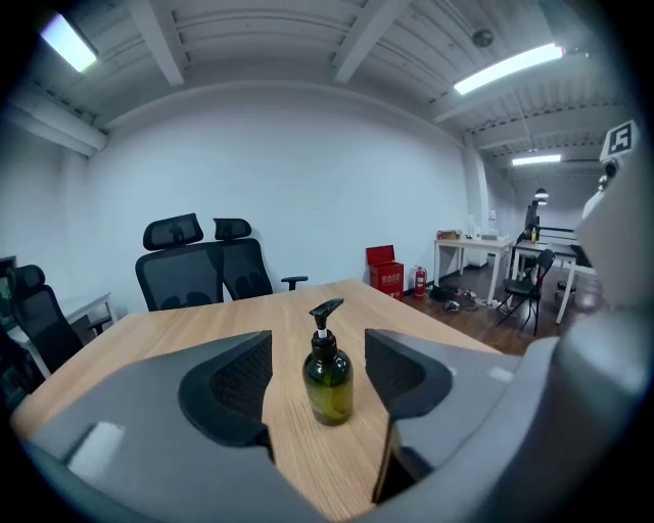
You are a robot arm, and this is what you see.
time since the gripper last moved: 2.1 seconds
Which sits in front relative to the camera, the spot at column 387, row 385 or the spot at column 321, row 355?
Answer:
The spot at column 387, row 385.
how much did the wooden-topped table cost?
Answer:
i can't tell the table's price from a photo.
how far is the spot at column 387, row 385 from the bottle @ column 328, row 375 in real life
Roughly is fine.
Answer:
7 cm.
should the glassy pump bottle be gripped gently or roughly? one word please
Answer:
gently
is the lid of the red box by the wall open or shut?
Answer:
the red box's lid is open.
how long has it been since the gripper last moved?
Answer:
it's been 2.1 seconds since the gripper last moved.
